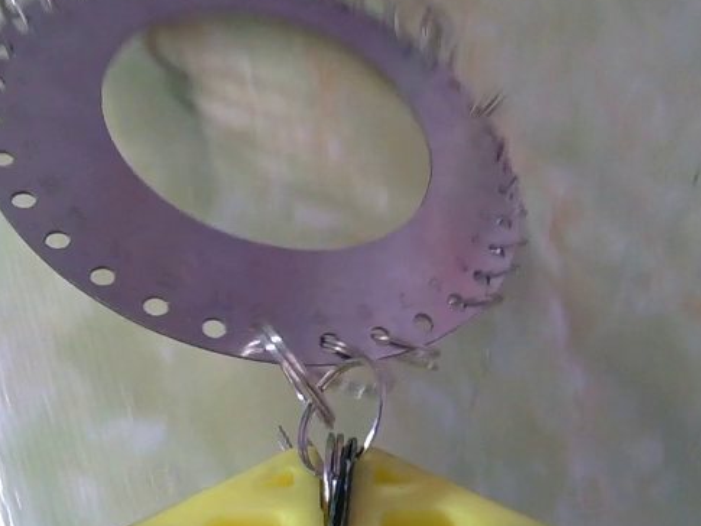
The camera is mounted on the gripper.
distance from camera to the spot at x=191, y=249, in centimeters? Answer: 14
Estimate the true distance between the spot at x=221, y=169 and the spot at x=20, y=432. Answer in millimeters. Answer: 98
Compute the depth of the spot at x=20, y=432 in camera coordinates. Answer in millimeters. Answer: 158
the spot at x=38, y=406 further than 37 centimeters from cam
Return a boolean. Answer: false
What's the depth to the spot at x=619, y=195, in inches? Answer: 8
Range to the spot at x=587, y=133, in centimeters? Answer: 21
